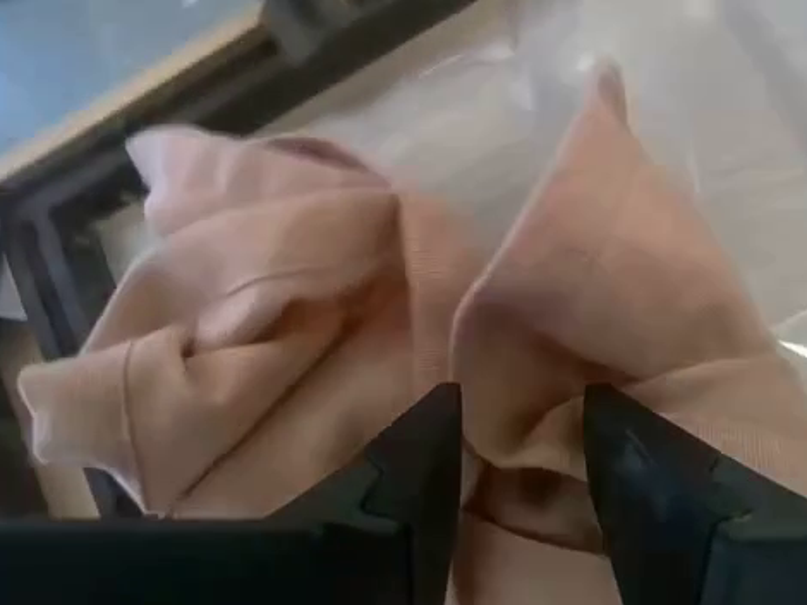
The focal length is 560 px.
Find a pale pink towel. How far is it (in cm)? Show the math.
Position in the image: (311, 303)
Endpoints: (35, 416), (759, 324)
Apparent size = √((759 - 35)² + (416 - 324)²) = 730 px
Physical size ≈ 15.3 cm
Distance = focal length × physical size / apparent size = 560 × 15.3 / 730 = 11.7 cm
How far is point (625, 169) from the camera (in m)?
0.114
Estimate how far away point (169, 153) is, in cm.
14.1
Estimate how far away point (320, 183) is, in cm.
13.3
